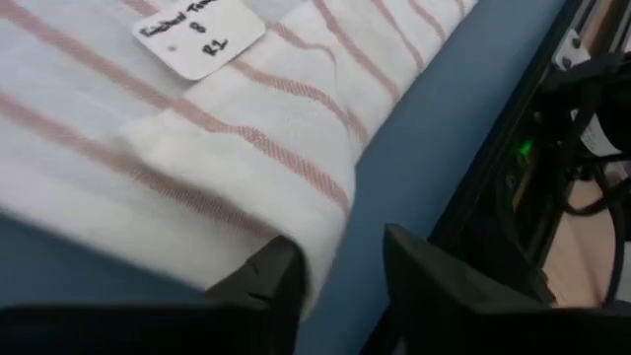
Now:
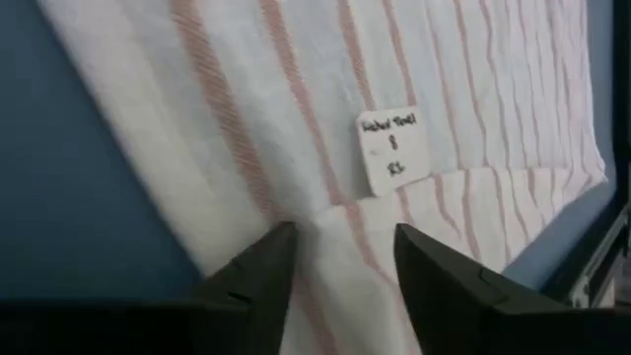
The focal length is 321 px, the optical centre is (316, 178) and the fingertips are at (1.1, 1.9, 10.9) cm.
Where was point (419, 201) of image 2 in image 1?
[264, 54]
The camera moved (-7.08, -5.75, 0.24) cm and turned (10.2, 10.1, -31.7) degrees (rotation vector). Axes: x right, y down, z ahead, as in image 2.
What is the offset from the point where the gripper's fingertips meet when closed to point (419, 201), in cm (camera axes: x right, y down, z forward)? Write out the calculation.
In image 1: (264, 54)
Lens distortion: small
Corrected for the turn = (264, 54) rotated by (-10.2, -10.1, 31.7) degrees = (268, 88)
Shift in x = 268 − 419 = -151 px
Pixels from centre = 268 − 316 = -48 px
Depth = (focal length × move right − pixels from centre × move ahead) ÷ shift = (321 × (-7.08) − (-48) × 0.24) ÷ (-151) = (-2272.68 − (-11.52)) ÷ (-151) = -2261.16 ÷ (-151) = 15.0 cm
Right of the camera = (x − centre x) × depth ÷ focal length = (419 − 316) × 15.0 ÷ 321 = 4.8 cm
Down from the camera = (y − centre y) × depth ÷ focal length = (201 − 178) × 15.0 ÷ 321 = 1.1 cm
Offset = (right, down, depth) − fingertips = (4.8, 1.1, 15.0) − (1.1, 1.9, 10.9) = (3.7, -0.8, 4.1) cm
Would closing now pinch that exact spot? no
